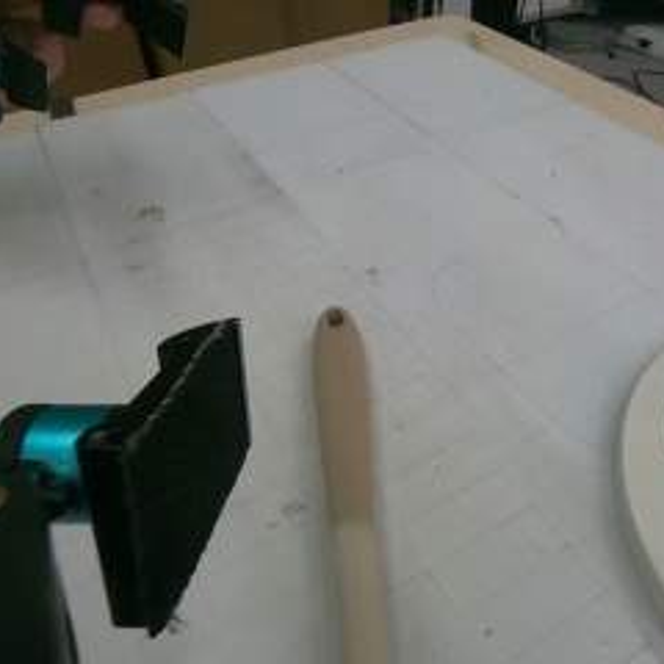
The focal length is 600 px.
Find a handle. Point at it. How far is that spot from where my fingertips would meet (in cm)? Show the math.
Where the fingertips would meet: at (445, 366), depth ≈ 11.2 cm
Handle: at (347, 457), depth ≈ 23.2 cm
Ahead = object depth − fingertip depth = 23.2 − 11.2 = 12.0 cm
Right of the fingertips ≈ -2.8 cm
Down from the fingertips ≈ 4.2 cm
Straight-line distance = √(ahead² + right² + down²) = √(12.0² + (-2.8)² + 4.2²) = 13.0 cm
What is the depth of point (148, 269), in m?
0.344
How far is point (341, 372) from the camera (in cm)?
26.2
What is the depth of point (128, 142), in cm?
45.8
